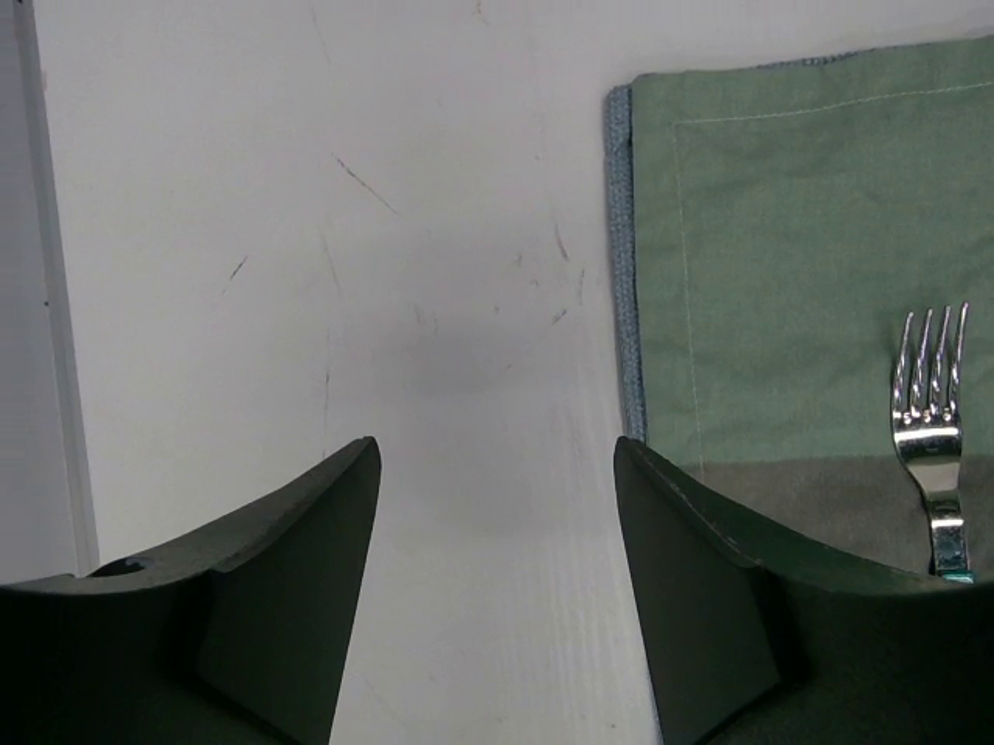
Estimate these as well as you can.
Can you see if the fork seen at 926,427 is left of the fingertips?
no

What forward advance puts the fingertips level with the fork seen at 926,427?
roughly 5.2 cm

